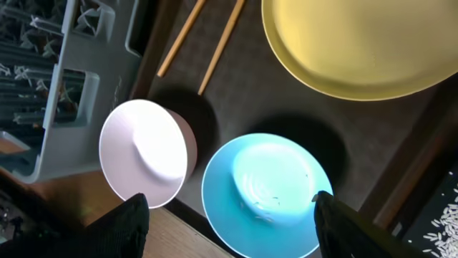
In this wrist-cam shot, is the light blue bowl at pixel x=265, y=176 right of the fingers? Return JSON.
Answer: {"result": true}
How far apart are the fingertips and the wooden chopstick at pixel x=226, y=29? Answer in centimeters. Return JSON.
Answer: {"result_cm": 21.4}
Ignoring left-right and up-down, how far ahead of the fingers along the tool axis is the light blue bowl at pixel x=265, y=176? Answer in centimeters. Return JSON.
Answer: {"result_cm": 13.4}
